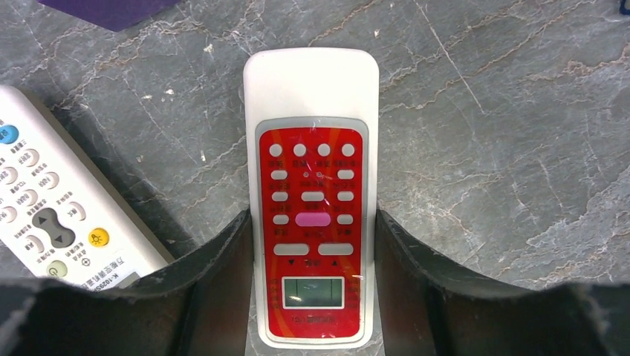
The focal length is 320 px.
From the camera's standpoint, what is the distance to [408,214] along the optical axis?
0.496ft

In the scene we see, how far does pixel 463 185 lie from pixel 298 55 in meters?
0.093

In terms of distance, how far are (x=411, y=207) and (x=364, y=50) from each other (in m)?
0.074

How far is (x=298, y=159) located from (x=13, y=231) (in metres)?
0.124

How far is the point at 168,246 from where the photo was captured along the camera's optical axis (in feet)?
0.517

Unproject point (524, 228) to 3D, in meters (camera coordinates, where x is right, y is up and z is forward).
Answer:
(0.097, -0.024, 0.151)

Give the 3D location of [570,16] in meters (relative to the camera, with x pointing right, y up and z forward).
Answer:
(0.105, 0.068, 0.133)

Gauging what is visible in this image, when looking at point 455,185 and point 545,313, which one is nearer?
point 545,313

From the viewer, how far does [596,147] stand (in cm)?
14.3

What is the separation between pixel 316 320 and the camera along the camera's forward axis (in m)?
0.142

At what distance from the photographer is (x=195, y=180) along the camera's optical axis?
15.1 centimetres

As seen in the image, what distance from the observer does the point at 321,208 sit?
0.429 feet

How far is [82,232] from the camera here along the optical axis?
0.133 meters

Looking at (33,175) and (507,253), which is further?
(507,253)

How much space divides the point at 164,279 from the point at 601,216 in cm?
18.4

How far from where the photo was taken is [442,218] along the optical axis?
151 millimetres
